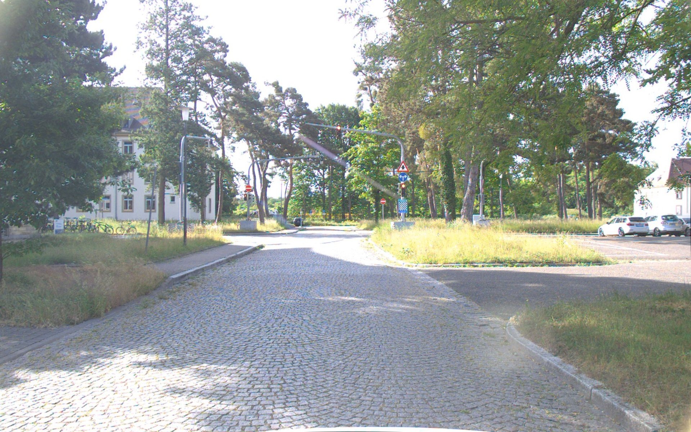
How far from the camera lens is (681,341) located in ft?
19.2

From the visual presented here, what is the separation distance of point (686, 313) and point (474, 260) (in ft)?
37.1

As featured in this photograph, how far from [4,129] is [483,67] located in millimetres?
8669

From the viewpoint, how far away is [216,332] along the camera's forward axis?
7714 millimetres

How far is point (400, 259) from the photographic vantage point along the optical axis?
20964 millimetres

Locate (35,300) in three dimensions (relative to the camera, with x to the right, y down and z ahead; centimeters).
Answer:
(-507, 134, 932)

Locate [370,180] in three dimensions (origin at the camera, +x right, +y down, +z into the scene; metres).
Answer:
(2.28, -3.57, 68.65)

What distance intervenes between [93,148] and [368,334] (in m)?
7.29

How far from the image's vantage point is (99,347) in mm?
7169

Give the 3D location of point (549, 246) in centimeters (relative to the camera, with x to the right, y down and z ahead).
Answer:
(684, 110, 2010)

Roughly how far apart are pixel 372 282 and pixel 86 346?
720 centimetres

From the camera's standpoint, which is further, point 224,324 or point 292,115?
point 292,115

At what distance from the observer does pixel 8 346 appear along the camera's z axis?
291 inches

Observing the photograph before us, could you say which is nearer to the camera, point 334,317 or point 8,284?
point 334,317

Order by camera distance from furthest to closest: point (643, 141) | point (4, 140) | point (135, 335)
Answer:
1. point (4, 140)
2. point (643, 141)
3. point (135, 335)

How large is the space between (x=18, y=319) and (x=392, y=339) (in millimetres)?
5816

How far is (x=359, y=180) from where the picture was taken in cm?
6896

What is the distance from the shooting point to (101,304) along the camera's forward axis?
31.4 feet

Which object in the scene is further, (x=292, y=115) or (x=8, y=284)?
(x=292, y=115)

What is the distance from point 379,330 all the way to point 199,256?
14.6m

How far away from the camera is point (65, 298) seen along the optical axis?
9694 mm

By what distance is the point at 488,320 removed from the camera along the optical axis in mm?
9151

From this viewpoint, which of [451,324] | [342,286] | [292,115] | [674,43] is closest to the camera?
[674,43]
